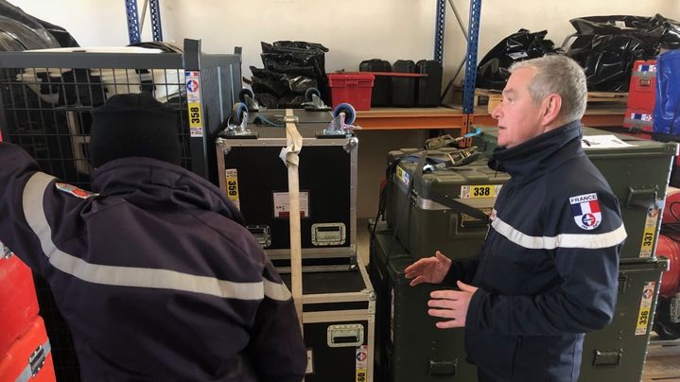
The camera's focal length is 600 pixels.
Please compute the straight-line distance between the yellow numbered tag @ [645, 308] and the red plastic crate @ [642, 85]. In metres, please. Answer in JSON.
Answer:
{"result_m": 2.08}
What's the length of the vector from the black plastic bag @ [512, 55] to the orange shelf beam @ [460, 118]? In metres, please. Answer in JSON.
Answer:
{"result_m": 0.64}
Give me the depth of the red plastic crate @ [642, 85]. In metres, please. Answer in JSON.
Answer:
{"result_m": 4.34}
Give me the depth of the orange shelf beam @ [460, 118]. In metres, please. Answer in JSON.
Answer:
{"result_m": 4.39}
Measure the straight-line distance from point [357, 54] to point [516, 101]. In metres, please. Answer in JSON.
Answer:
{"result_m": 3.04}
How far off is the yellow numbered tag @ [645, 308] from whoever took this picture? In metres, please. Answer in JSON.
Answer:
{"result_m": 2.93}
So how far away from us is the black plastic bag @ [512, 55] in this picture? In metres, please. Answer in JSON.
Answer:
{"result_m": 4.47}
